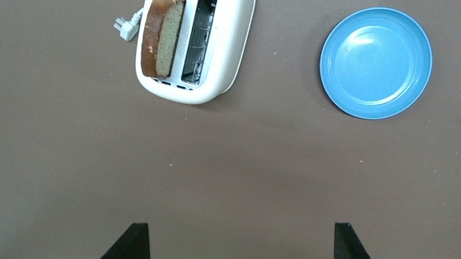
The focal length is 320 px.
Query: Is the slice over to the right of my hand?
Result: no
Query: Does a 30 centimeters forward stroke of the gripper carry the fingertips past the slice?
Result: yes
